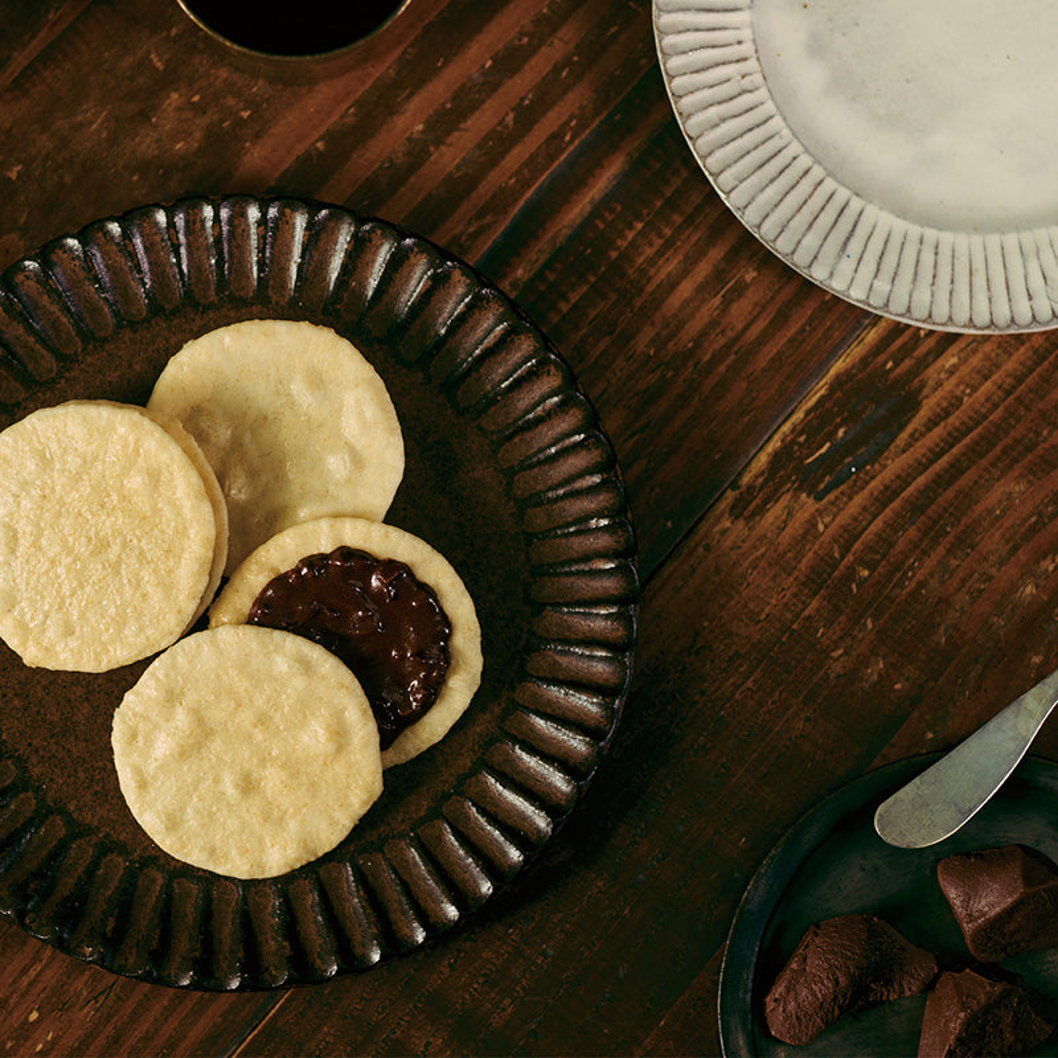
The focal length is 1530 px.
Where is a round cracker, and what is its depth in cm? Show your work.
Pixel: (378, 548)
Endpoints: (273, 537), (479, 680)
Size in the image = √((479 − 273)² + (680 − 537)²) = 251 px
Actual size ≈ 6.0 cm
Depth = focal length × actual size ÷ size in the image = 1530 × 6.0 ÷ 251 = 36.6 cm
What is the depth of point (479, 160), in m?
0.389
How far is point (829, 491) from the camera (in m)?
0.393
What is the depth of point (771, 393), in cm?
39.2
